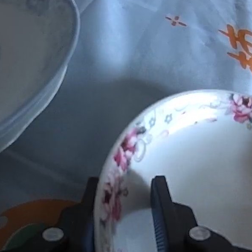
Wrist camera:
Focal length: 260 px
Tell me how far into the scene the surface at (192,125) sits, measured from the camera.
about 15.1 centimetres
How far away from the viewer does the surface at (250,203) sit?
about 14.6 centimetres
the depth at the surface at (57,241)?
about 7.5 centimetres
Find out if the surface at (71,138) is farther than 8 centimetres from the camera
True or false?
true
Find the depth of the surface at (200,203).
about 13.9 centimetres
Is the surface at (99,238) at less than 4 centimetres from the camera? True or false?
false
